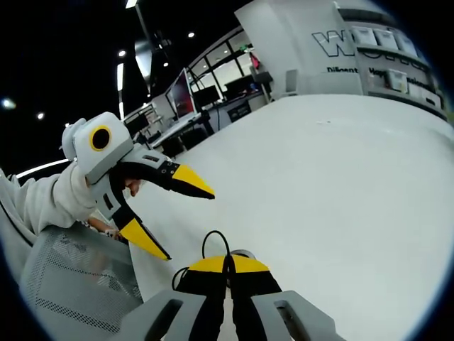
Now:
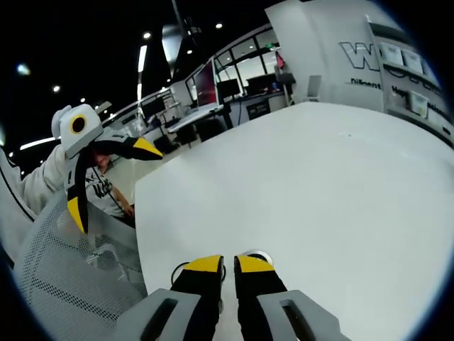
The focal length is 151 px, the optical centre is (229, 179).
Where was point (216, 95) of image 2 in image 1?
[192, 104]
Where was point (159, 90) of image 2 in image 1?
[140, 106]
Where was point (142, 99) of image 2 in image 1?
[125, 117]
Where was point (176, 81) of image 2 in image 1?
[156, 95]
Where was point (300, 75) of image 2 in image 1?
[276, 72]
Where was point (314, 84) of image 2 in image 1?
[291, 79]
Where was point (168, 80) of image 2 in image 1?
[148, 96]
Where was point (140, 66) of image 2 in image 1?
[119, 84]
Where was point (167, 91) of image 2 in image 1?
[149, 107]
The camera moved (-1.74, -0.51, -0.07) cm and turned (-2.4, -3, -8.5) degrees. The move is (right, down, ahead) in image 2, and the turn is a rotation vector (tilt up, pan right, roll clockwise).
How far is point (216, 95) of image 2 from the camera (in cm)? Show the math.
Same point in image 1: (192, 104)
Lens distortion: too large to triangulate
Estimated depth ≈ 58.0 cm
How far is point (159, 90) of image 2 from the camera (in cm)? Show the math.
Same point in image 1: (140, 106)
Lens distortion: too large to triangulate
Estimated depth ≈ 383.1 cm
